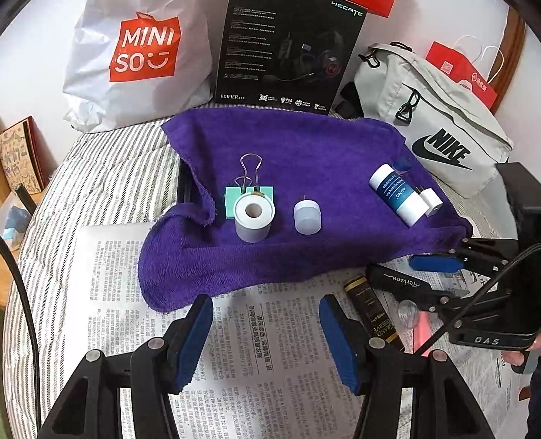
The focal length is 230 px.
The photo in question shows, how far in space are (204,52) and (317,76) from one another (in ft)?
0.607

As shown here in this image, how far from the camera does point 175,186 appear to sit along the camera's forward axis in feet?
0.696

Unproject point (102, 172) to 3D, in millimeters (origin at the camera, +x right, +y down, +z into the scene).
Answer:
(-197, -61, 210)

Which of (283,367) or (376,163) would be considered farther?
(376,163)

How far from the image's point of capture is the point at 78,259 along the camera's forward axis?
0.138 meters

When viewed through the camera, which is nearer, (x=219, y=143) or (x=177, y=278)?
(x=177, y=278)

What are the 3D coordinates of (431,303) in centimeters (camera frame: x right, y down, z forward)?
(13.0, 6.3, 13.9)

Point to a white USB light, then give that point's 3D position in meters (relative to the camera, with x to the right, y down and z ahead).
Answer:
[307,217], at (0.030, -0.002, 0.183)

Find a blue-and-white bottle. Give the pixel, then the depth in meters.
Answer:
(399, 195), 0.224 meters

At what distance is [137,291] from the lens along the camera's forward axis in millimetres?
139

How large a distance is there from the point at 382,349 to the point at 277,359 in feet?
0.288

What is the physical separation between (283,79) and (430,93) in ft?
0.849

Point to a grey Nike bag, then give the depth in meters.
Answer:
[428,114], 0.290 meters

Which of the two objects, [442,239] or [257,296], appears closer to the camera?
[257,296]

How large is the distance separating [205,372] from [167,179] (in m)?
0.185

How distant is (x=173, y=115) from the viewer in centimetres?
29.8

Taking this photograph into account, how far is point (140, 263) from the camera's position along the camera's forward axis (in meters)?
0.129

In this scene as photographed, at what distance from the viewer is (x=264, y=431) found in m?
0.095

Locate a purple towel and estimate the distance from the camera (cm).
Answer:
(307,158), 27.1 cm

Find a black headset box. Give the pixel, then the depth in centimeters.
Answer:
(288,48), 27.8 centimeters

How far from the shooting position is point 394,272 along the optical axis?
180 mm

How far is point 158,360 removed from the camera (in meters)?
0.062

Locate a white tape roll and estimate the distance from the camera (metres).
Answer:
(254, 219), 0.158 metres
